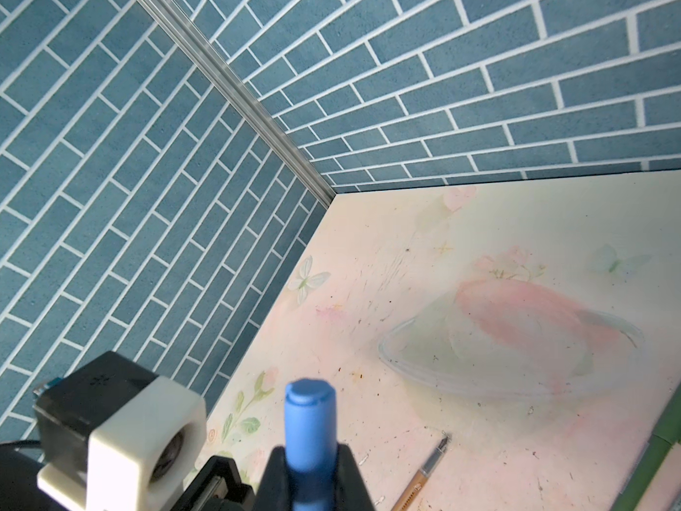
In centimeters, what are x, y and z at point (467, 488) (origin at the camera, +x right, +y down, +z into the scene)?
(12.4, 21.7, 33.0)

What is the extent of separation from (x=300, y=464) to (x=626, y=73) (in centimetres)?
44.1

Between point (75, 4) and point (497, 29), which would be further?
point (75, 4)

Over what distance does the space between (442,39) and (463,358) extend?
1.135 ft

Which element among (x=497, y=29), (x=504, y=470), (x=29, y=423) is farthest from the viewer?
(x=29, y=423)

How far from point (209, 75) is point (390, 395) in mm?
619

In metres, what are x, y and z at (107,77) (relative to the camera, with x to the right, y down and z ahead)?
(-0.385, -0.273, 0.522)

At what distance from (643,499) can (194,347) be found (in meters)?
0.659

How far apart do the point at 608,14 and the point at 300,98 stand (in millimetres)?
418

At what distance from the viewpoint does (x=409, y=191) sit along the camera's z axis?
2.087 feet

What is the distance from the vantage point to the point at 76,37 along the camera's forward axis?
1.615 feet

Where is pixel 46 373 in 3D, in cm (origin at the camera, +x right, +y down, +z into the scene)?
(-48.5, 18.1, 48.8)

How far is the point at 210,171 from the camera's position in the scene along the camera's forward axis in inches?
25.55

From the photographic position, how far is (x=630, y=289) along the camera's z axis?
0.352 metres

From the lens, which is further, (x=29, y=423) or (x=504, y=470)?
(x=29, y=423)

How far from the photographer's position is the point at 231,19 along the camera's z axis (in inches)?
20.92

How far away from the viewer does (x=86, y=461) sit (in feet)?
0.307

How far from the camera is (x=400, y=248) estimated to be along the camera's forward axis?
0.570 metres

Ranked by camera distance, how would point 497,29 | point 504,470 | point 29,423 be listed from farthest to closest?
point 29,423 → point 497,29 → point 504,470

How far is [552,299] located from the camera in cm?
38.8

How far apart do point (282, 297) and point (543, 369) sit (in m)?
0.480

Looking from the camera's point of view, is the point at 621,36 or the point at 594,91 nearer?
the point at 621,36

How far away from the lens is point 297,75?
1.843 feet
